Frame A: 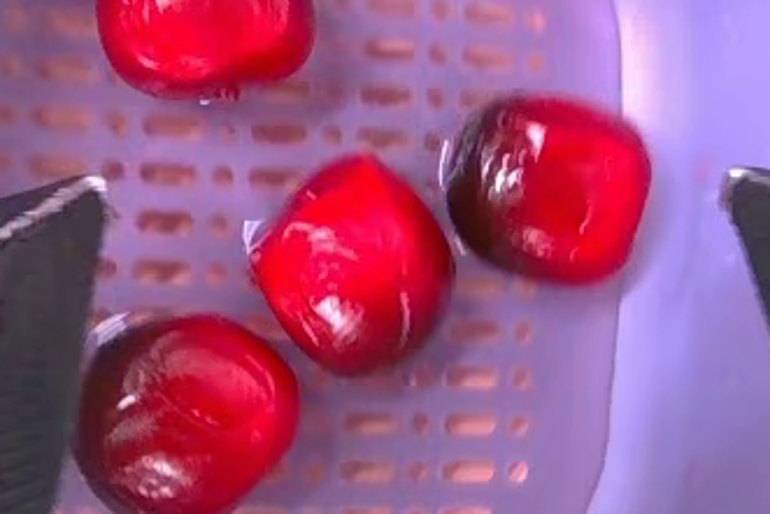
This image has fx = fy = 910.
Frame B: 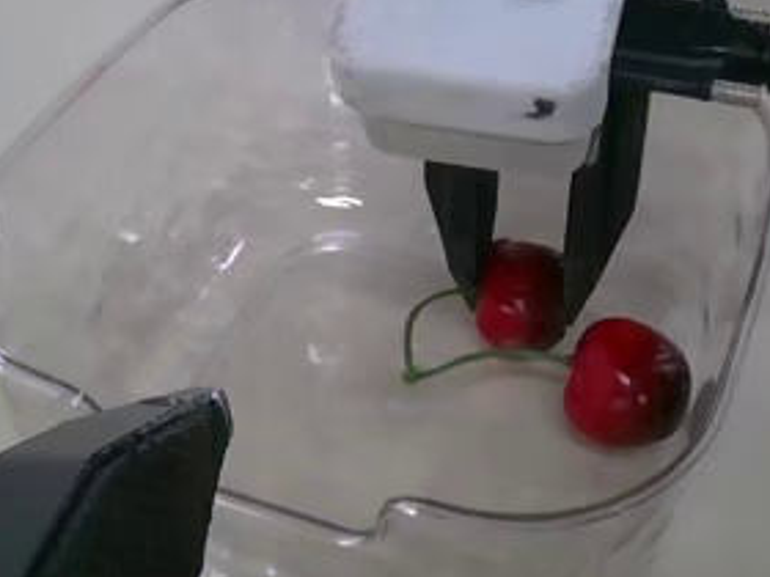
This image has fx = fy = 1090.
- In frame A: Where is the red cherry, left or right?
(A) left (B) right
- A
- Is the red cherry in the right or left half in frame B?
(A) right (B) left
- A
